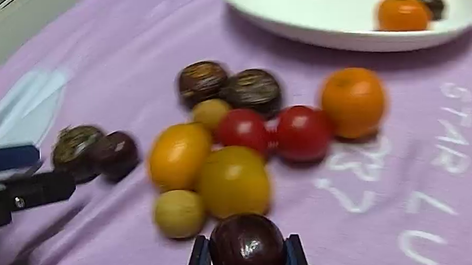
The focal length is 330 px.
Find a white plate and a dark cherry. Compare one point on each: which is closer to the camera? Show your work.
White plate: pixel (332, 11), depth ≈ 27.1 cm
Dark cherry: pixel (246, 246), depth ≈ 10.8 cm
Compare the depths: 10.8 < 27.1
Closer: dark cherry
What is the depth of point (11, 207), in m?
0.130
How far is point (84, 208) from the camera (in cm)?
18.2
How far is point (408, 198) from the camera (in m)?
0.155
